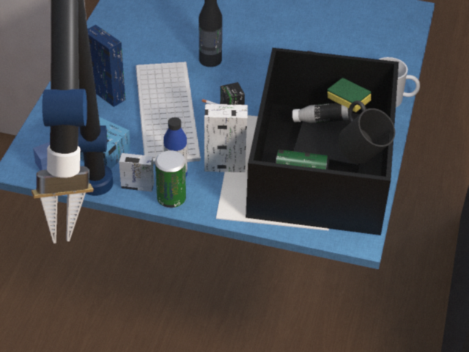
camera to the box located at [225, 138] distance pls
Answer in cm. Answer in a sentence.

The camera sees the box located at [225, 138] at a depth of 229cm.

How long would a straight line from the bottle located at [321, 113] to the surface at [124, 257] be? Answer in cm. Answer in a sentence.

The segment joining the bottle located at [321, 113] and the surface at [124, 257] has a length of 110cm.

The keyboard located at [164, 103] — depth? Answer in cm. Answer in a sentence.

In this image, the depth of the keyboard located at [164, 103] is roughly 251cm.

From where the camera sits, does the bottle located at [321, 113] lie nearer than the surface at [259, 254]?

Yes.

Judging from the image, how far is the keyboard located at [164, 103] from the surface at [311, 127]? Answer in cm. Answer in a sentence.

The actual distance between the keyboard located at [164, 103] and the surface at [311, 127] is close to 37cm.

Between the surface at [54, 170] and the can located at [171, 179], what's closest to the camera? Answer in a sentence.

Measured from the camera, the closer of the surface at [54, 170] and the can located at [171, 179] is the surface at [54, 170].

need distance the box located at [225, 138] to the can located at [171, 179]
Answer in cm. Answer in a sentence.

The 3D distance between the box located at [225, 138] and the can located at [171, 179] comes to 17cm.

